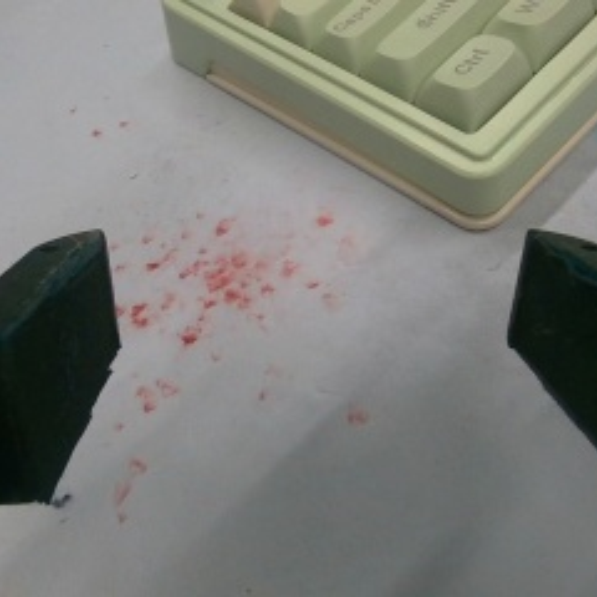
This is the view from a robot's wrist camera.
Query: Which side edge of the frame is the keyboard at pixel <448, 93> farthest from: right or left?
Result: Left
Query: Which vertical rule-of-thirds line is the keyboard at pixel <448, 93> farther from: right or left?
Result: Left
